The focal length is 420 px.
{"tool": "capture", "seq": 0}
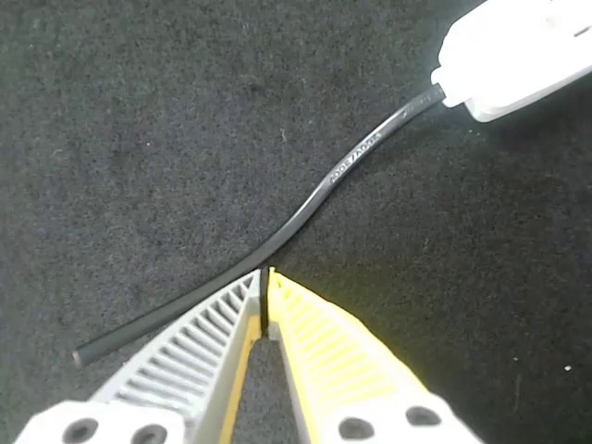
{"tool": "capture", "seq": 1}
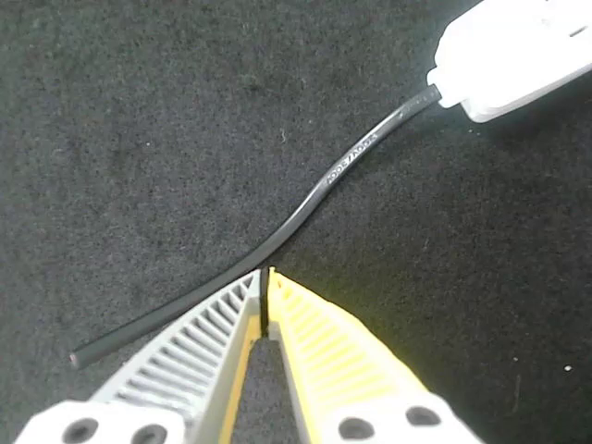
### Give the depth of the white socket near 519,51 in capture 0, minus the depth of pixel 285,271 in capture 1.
-2cm

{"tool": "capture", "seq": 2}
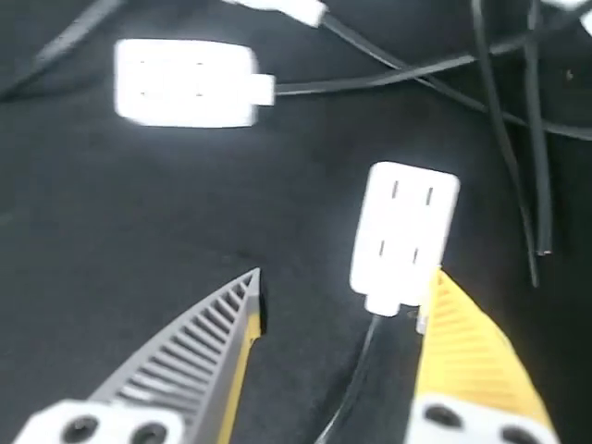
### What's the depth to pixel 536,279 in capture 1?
Approx. 13cm

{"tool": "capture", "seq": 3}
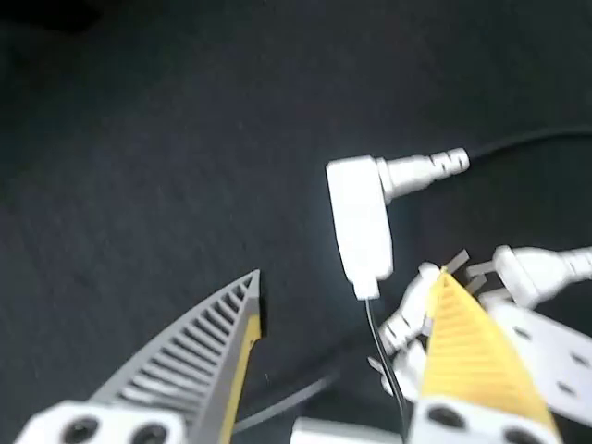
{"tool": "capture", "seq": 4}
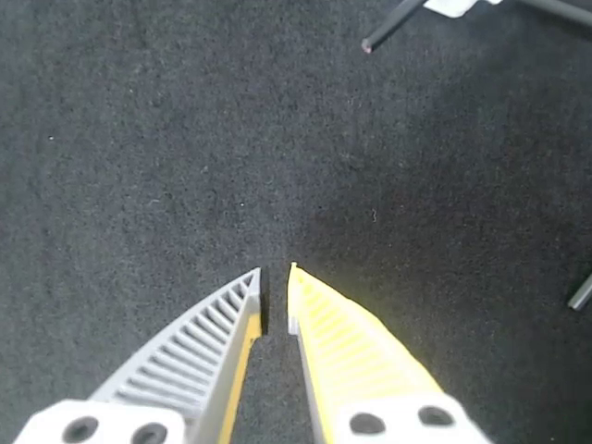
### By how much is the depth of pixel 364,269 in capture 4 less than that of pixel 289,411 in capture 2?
3cm

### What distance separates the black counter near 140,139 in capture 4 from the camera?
Approx. 15cm

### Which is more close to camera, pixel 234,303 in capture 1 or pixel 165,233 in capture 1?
Pixel 234,303 in capture 1

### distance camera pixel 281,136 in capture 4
Approx. 15cm

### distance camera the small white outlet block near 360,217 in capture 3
Approx. 16cm

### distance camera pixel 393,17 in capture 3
Approx. 19cm

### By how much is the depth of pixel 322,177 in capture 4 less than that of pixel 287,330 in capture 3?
4cm

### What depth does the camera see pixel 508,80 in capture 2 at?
Approx. 16cm

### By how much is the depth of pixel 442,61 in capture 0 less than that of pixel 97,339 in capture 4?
3cm

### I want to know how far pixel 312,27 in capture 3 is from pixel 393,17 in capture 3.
Approx. 4cm

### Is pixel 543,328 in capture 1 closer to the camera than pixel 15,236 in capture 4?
Yes

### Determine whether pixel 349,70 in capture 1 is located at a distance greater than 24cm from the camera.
No

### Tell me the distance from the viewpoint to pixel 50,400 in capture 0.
Approx. 14cm

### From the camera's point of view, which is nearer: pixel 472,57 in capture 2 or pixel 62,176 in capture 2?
Pixel 472,57 in capture 2

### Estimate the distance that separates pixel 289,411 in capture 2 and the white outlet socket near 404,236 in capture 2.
Approx. 9cm

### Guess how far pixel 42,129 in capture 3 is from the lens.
Approx. 23cm

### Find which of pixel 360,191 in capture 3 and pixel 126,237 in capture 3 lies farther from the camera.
Pixel 126,237 in capture 3

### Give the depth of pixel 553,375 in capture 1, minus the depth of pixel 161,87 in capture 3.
-9cm

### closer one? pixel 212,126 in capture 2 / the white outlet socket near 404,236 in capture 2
The white outlet socket near 404,236 in capture 2

